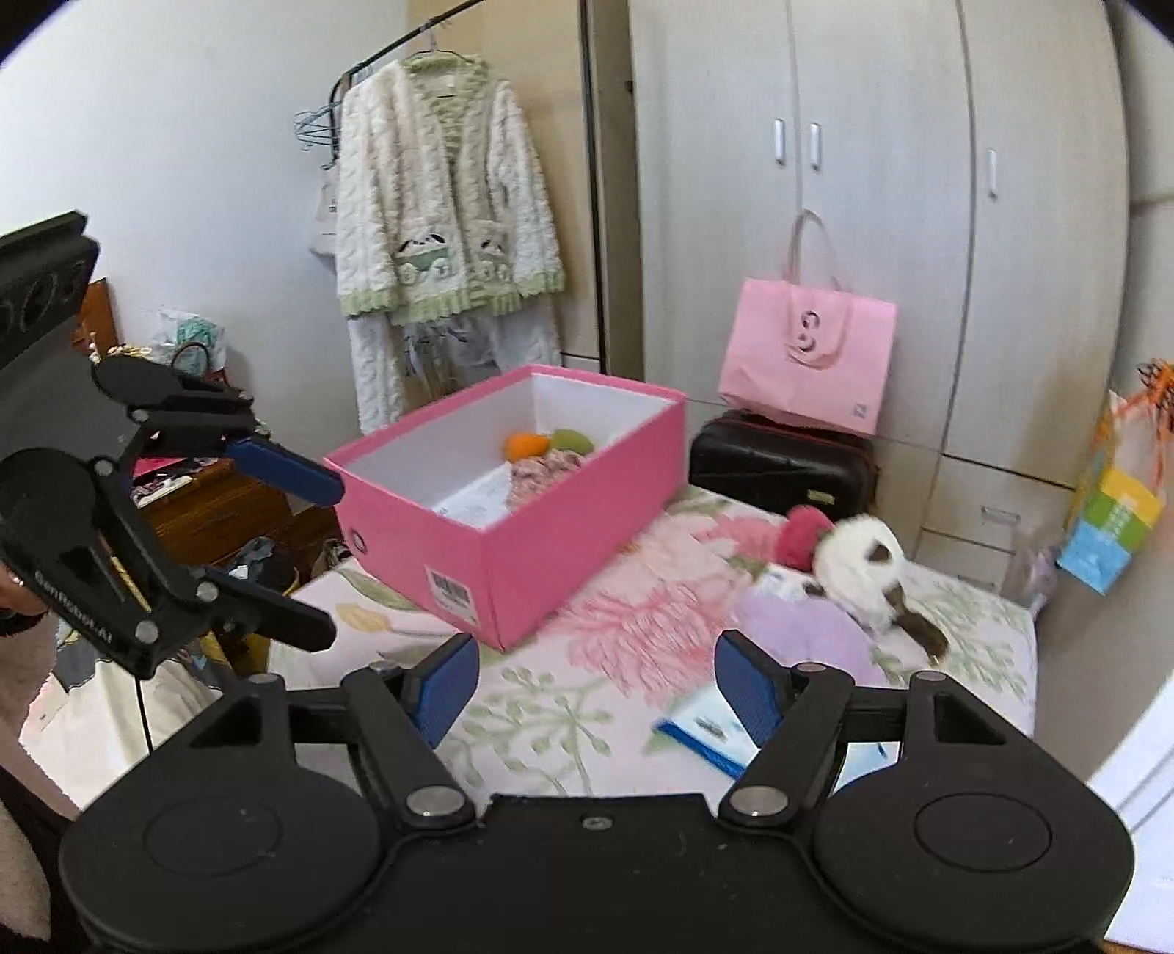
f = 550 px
Which side of centre, left or right, is the only one the red pompom is absent from? Answer: left
A shout from the camera bounces off each object. Which of the white-and-brown plush toy or the orange ball sends its echo back slower? Answer: the orange ball
If a gripper meant to grasp the leftmost of the orange ball or the white-and-brown plush toy in the image slipped onto the other one, which did it end up grasping? Answer: the white-and-brown plush toy
If the arm picks up objects in order from the left of the image to the right, which does it grab first, the orange ball or the red pompom? Answer: the orange ball
Does the white-and-brown plush toy fail to be farther from the camera than the orange ball? Answer: yes
